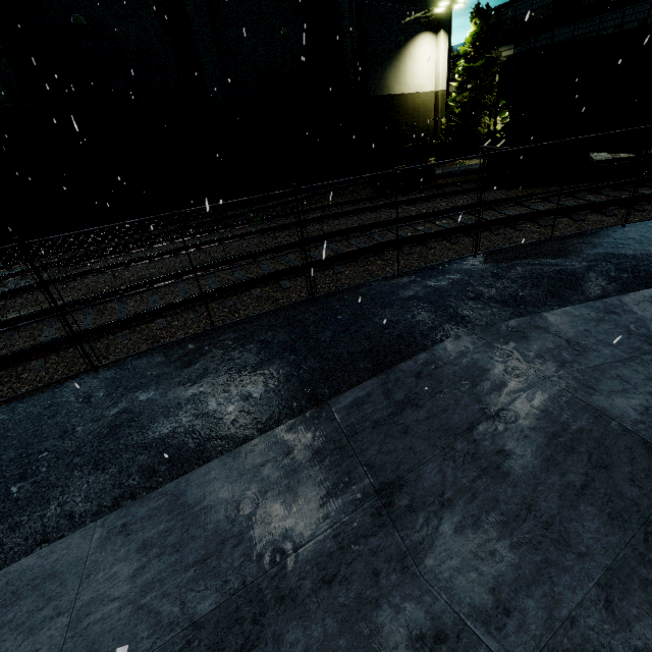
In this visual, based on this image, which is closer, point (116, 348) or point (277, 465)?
point (277, 465)

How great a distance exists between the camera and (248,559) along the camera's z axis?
2.41 meters

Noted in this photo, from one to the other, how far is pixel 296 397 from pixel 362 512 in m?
1.87

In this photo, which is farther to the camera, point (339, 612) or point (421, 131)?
point (421, 131)

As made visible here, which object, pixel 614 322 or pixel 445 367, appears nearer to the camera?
pixel 445 367

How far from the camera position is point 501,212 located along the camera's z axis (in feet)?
32.7

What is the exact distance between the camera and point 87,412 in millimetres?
4457

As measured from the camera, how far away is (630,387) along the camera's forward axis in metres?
3.34

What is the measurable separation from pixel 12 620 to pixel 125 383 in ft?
9.93

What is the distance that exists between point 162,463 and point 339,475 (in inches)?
80.3

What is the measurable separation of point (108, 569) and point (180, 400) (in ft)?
6.93

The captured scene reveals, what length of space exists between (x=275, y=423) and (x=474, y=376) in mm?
2419

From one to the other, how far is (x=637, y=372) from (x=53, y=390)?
7717mm

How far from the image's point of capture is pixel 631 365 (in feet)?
11.8

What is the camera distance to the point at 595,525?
2.30 metres

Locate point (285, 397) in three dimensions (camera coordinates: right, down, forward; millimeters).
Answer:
(-526, 938, 4258)

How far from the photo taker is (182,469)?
11.6 feet

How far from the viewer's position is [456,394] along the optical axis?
11.7 ft

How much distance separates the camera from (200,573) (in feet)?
7.81

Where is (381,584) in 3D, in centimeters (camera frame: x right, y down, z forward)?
(37, 172, 217)

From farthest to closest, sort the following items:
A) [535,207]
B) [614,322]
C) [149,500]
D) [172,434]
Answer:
[535,207]
[614,322]
[172,434]
[149,500]

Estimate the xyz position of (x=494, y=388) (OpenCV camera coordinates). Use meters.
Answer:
(1.85, 0.69, 3.58)

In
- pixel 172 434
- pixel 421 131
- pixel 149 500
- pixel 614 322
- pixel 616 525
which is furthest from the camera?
pixel 421 131
